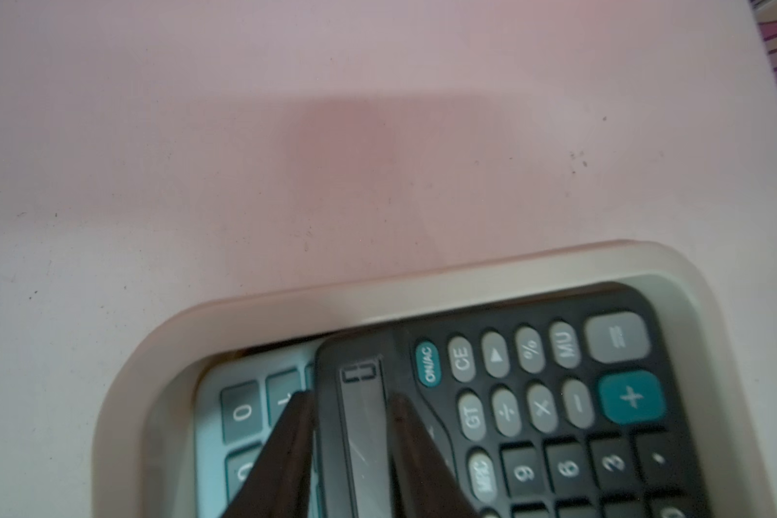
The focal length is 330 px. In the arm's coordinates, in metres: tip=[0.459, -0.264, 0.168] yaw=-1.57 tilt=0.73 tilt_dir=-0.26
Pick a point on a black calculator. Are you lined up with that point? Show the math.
Black calculator: pixel (538, 383)
Going straight down, the gripper lands at: (323, 382)
Error right in the picture ≈ 0.086 m
Error up in the picture ≈ -0.001 m
Picture right, in the arm's axes = (cos(yaw), sin(yaw)) = (cos(-1.57), sin(-1.57)) = (0.001, -1.000)
Picture up, in the arm's axes = (-sin(yaw), cos(yaw)) = (1.000, 0.001)
Move = error right × picture right + error up × picture up = 0.086 × (0.001, -1.000) + (-0.001) × (1.000, 0.001) = (-0.001, -0.086) m
Goal = tip + move = (0.459, -0.264) + (-0.001, -0.086) = (0.458, -0.350) m
Distance to move = √((-0.001)² + (-0.086)²) = 0.086 m
Lined up (within 0.02 m)? 0.086 ≥ 0.02, so no
